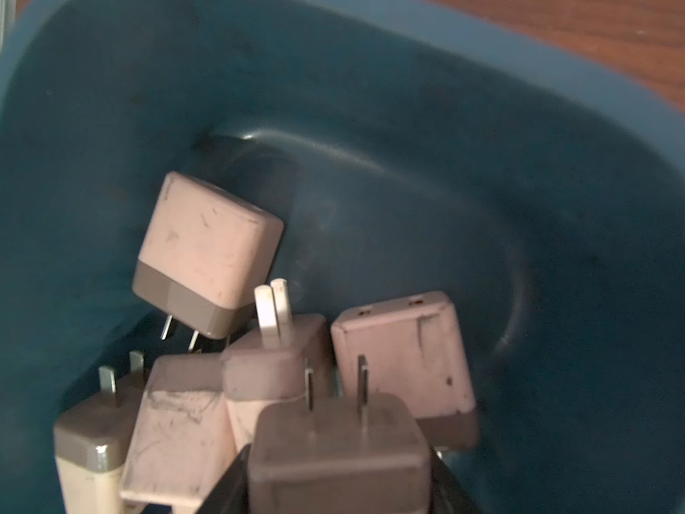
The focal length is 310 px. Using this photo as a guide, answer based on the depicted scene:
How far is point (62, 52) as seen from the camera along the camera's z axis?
7.1cm

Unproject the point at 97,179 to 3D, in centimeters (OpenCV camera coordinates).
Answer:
(-6.9, -2.0, 8.7)

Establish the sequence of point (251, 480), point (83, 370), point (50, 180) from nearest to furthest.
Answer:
1. point (251, 480)
2. point (50, 180)
3. point (83, 370)

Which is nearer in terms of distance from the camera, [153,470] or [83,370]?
[153,470]

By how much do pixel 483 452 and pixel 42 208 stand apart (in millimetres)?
166

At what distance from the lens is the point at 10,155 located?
0.074 metres

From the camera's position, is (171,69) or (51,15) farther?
(171,69)

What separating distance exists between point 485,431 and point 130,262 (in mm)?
143

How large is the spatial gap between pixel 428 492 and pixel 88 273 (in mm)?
108

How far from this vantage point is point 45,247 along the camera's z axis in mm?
83

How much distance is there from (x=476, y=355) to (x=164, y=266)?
0.374 feet

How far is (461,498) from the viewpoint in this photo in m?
0.069

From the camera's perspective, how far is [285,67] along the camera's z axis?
7.9cm

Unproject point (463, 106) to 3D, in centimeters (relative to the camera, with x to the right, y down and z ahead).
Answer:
(2.5, -2.9, 6.6)

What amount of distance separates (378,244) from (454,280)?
0.032 metres

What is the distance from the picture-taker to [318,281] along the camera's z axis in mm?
118

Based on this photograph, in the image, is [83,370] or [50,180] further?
[83,370]

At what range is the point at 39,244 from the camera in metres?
0.084

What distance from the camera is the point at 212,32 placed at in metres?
0.075

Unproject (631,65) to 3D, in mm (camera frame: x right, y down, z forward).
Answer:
(95, -59, 107)

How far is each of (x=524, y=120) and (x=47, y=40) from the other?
0.102m

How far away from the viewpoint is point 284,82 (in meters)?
0.083

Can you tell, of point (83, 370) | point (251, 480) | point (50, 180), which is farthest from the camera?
point (83, 370)
